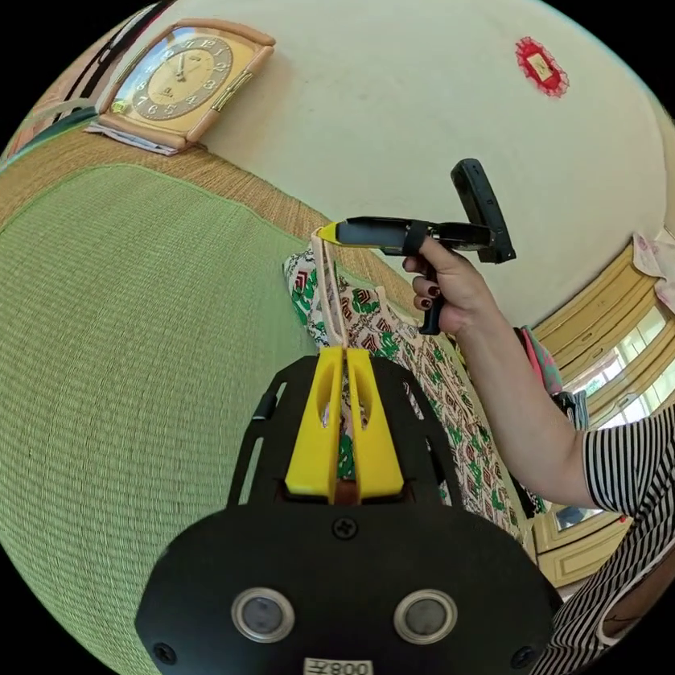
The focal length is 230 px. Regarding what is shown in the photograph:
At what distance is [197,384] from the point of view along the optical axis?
18.0 centimetres

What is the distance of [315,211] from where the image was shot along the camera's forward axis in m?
0.684

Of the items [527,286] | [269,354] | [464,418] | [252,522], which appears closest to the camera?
[252,522]

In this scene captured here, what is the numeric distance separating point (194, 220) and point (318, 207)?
0.502 meters

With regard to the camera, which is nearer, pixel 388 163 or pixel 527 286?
pixel 388 163

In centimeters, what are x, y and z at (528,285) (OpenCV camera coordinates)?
(112.3, -33.9, 104.0)

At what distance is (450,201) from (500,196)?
0.224 meters

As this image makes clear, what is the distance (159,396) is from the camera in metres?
0.150

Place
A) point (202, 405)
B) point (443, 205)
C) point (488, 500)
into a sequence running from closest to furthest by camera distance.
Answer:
point (202, 405) < point (488, 500) < point (443, 205)

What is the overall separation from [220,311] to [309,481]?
0.763ft

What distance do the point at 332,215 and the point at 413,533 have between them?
832mm

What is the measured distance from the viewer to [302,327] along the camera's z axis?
32.2cm

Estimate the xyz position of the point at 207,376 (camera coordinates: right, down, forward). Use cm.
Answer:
(-12.1, 3.4, 19.0)

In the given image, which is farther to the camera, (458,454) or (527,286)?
(527,286)

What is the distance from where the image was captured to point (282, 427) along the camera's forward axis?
3.01 inches

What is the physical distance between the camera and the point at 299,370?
0.336 ft

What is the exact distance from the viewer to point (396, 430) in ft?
0.247

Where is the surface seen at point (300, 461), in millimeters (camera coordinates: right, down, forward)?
(-12, 39, 65)

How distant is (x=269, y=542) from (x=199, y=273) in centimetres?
29.1

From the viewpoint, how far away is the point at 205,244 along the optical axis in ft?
0.924

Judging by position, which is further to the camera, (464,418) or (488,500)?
(464,418)

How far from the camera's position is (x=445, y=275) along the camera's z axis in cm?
20.1

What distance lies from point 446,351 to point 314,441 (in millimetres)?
796
